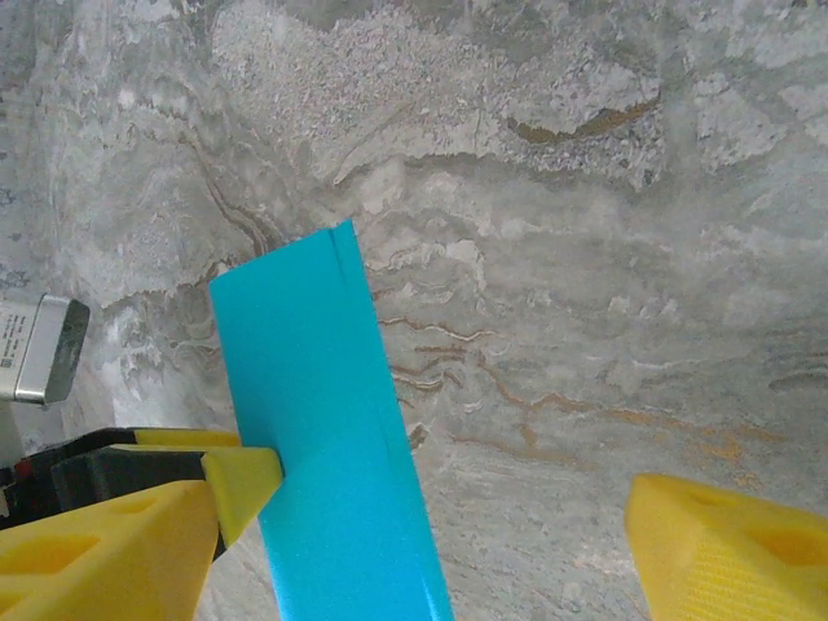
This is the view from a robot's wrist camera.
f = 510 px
1. How much farther forward along the approach axis is the paper near [324, 427] than the fingertips? [centimetres]
9.9
2. left/right distance from the fingertips to the paper near [324, 427]
[centimetres]
3.8 to the left
